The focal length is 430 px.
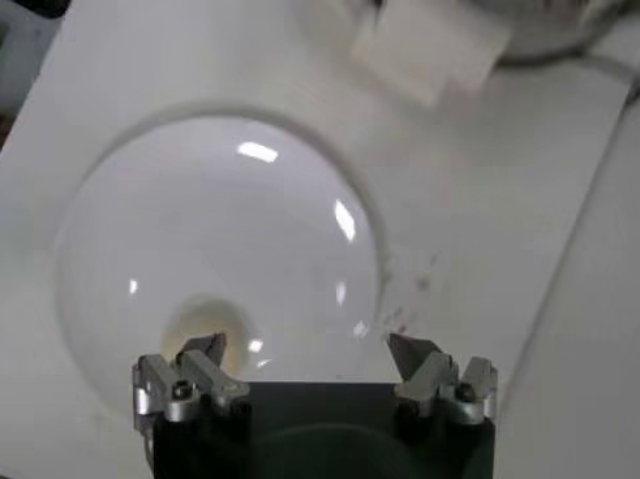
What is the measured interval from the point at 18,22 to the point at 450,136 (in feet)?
2.859

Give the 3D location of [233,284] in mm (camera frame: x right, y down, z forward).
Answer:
(-89, 46, 433)

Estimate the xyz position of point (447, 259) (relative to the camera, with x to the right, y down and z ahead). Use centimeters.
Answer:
(14.2, 2.3, 49.1)

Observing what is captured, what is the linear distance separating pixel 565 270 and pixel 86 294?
0.527 metres

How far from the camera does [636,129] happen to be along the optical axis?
0.526m

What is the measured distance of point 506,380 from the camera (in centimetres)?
51.6

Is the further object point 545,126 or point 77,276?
point 545,126

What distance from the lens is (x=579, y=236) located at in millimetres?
524

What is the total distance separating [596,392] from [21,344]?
574 mm

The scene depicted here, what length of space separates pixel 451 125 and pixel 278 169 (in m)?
0.204

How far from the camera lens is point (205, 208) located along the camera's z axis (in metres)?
0.422

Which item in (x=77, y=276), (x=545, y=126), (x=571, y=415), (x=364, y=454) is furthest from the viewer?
(x=545, y=126)

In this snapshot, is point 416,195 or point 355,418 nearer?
point 355,418

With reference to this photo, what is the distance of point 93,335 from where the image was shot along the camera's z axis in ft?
1.282

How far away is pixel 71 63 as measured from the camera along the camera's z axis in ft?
1.292

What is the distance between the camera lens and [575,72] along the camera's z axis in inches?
20.34

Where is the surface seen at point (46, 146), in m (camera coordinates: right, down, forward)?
(-0.263, -0.090, 0.390)

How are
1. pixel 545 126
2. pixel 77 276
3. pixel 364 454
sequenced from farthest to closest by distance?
pixel 545 126 > pixel 77 276 > pixel 364 454

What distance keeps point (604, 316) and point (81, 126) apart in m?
0.572

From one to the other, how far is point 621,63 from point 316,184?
1.317ft

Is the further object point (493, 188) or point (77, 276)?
point (493, 188)

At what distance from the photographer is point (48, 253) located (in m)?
0.392

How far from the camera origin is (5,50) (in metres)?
0.814
